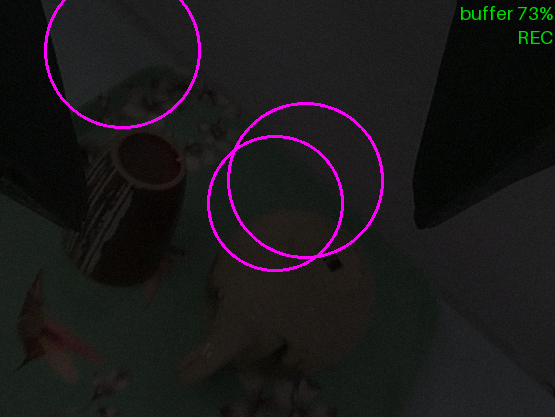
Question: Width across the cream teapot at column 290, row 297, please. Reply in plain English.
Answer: About 97 mm.

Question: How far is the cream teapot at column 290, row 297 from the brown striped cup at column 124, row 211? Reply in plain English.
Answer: Roughly 99 mm in a straight line.

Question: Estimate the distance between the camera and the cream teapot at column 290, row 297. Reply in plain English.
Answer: Somewhere near 302 mm.

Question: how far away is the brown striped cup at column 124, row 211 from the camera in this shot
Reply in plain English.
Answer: Depth: 299 mm.

